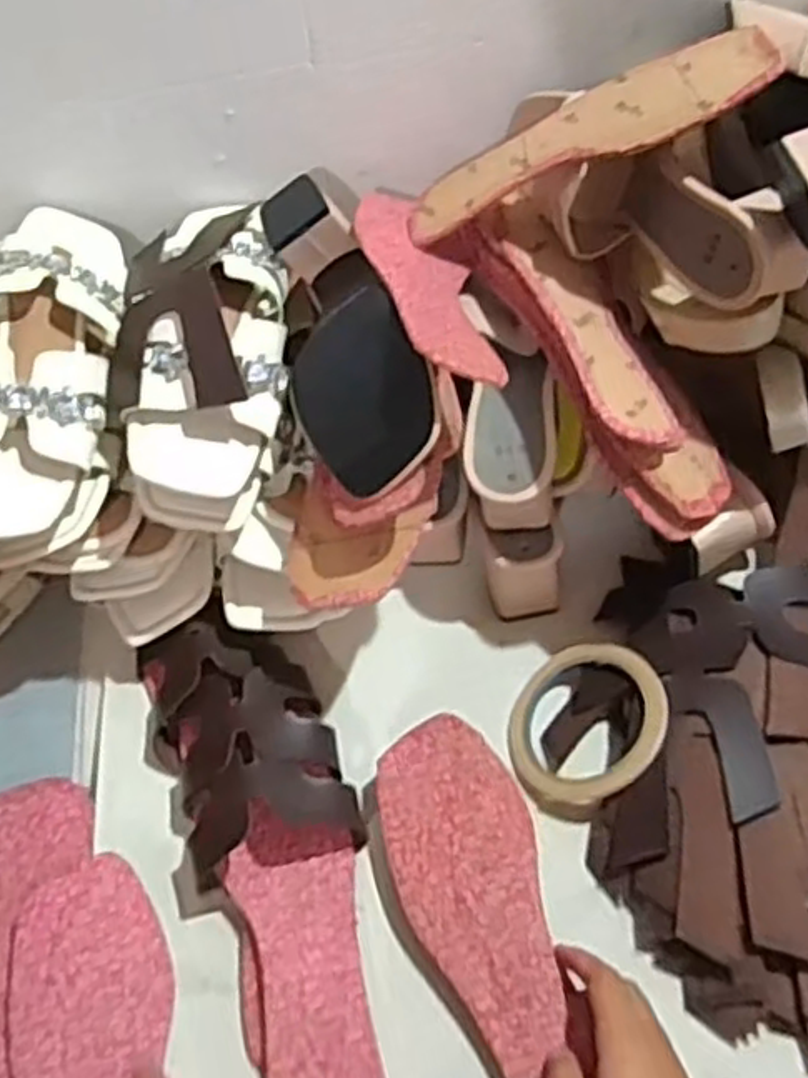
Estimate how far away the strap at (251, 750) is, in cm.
61.3
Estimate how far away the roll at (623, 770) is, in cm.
61.3
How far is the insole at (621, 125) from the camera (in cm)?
61.2
